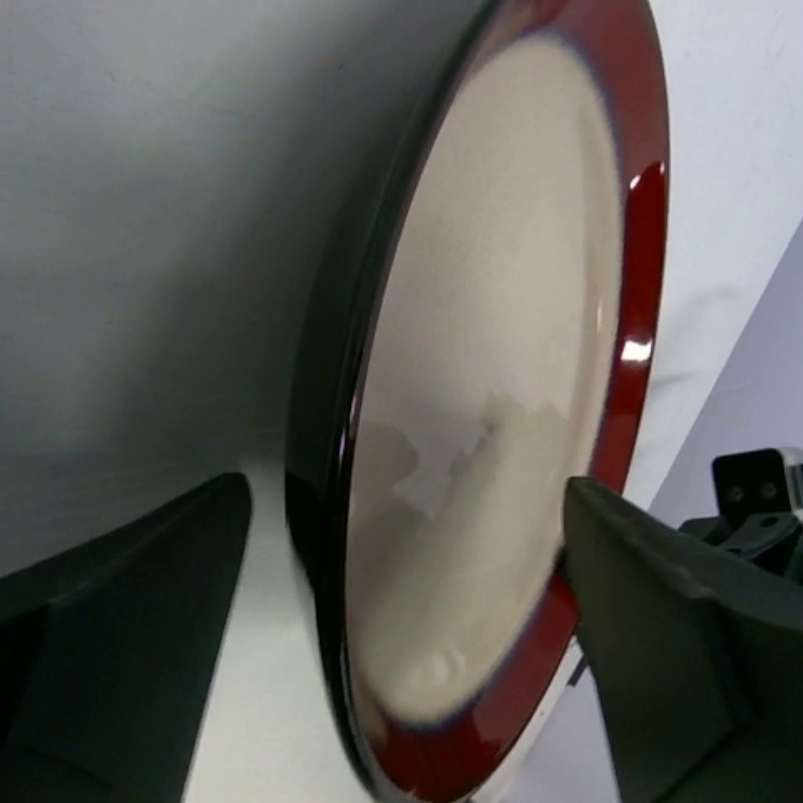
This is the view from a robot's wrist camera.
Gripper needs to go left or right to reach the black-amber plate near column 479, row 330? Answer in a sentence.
Compared with the jaws, the black-amber plate near column 479, row 330 is off to the right.
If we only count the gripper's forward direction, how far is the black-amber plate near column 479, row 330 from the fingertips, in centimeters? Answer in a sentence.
Measured along the approach axis, the fingertips are short of the black-amber plate near column 479, row 330 by 6.4 cm.
